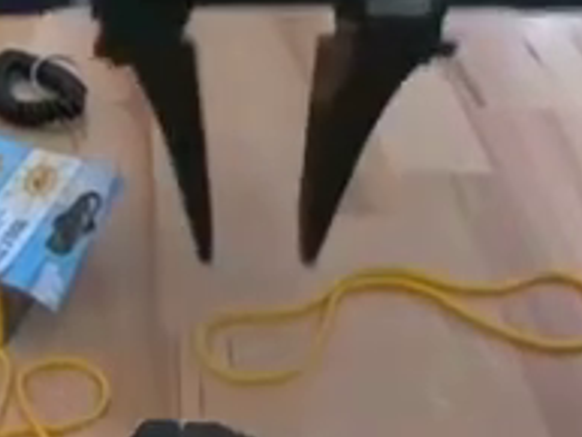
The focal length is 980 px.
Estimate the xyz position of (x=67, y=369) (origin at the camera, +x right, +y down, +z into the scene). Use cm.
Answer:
(-6.8, 4.6, 29.1)

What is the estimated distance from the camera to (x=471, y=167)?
40.9cm

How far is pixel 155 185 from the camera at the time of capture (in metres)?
0.37

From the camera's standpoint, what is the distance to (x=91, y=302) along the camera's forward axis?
31.7 centimetres

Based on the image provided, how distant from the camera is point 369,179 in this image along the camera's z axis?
395mm

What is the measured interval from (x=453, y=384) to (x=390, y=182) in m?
0.11

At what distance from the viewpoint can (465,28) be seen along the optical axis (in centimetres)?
50.8

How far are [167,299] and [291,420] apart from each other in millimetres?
62

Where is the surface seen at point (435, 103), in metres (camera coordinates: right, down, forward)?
(0.060, -0.049, 0.448)

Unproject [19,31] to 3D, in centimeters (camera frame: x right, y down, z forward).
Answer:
(-13.0, -9.0, 45.9)

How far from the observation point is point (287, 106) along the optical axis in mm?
432

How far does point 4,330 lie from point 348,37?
0.13 meters

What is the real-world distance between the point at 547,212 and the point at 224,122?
0.13 m

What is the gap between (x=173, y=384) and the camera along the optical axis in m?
0.29

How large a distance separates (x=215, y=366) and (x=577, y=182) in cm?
18.1

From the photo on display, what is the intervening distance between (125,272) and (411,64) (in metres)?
0.12

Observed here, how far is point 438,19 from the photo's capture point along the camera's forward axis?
0.29m

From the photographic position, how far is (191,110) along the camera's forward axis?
28.9 cm
